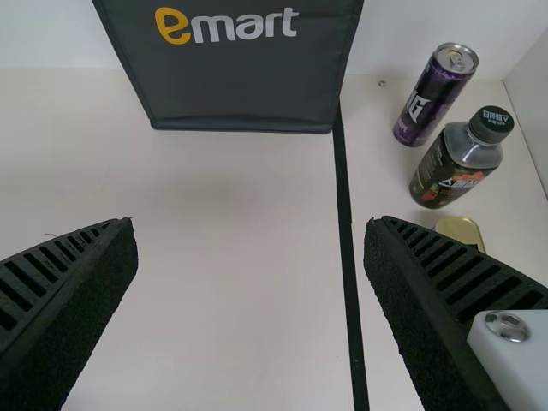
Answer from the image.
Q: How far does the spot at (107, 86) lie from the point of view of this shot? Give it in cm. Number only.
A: 58.1
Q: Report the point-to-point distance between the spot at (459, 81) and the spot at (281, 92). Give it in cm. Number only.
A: 22.6
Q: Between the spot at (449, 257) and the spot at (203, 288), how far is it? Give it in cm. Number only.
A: 38.4
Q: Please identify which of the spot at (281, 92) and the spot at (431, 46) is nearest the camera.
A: spot at (281, 92)
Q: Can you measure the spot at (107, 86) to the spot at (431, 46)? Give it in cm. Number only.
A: 55.6
